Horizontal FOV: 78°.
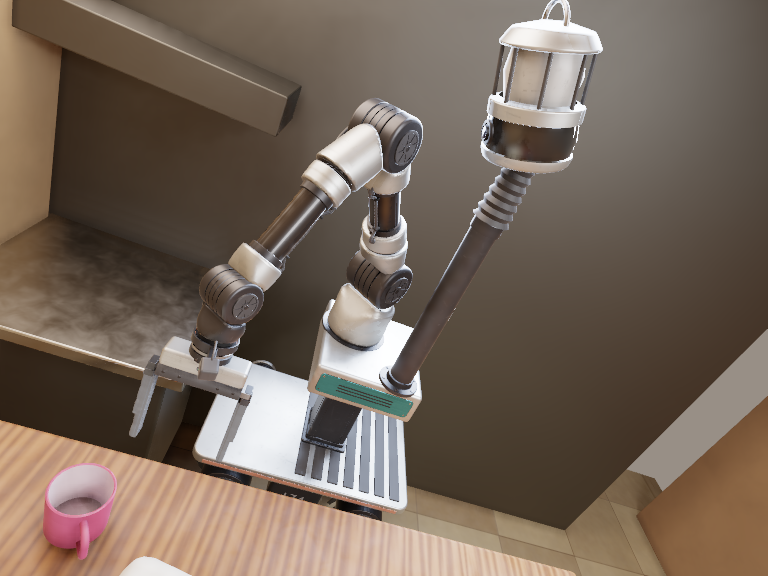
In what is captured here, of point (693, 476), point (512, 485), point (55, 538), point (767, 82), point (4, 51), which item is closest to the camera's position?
point (55, 538)

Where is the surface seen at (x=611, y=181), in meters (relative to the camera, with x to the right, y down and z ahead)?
(0.690, -0.323, 1.434)

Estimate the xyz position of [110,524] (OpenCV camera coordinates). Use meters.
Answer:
(-0.457, 0.395, 0.790)

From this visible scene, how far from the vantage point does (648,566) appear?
2323 millimetres

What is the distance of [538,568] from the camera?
107.0 cm

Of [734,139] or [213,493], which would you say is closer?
[213,493]

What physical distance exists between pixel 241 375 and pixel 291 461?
54.7 centimetres

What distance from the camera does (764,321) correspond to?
66.50 inches

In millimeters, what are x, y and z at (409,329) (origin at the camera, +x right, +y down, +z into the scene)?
(66, 108, 1232)

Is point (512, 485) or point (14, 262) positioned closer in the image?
point (14, 262)

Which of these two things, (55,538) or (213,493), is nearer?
(55,538)

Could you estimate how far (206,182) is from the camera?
1432 mm

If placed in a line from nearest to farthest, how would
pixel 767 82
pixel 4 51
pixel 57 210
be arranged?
pixel 4 51, pixel 767 82, pixel 57 210

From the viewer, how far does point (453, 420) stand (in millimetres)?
1925

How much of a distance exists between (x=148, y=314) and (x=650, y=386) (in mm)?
1792

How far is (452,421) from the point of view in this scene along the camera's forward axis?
192.8 centimetres

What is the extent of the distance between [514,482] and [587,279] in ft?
3.410

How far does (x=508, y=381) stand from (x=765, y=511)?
51.09 inches

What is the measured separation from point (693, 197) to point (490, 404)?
1.006 m

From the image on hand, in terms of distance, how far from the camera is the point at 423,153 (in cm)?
139.1

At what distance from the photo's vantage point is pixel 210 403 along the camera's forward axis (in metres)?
1.875

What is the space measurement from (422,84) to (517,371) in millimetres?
1087

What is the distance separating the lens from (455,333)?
5.613 ft
